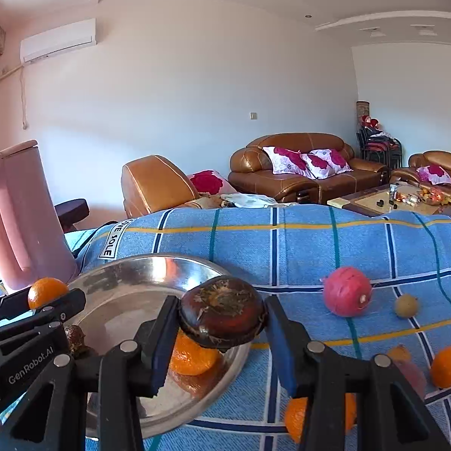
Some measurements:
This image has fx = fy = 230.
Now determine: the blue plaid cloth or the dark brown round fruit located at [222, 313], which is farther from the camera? The blue plaid cloth
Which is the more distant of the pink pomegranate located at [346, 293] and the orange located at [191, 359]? The pink pomegranate
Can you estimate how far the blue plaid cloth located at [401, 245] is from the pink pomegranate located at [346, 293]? 12.9 centimeters
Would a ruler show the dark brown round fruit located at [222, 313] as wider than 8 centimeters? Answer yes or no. No
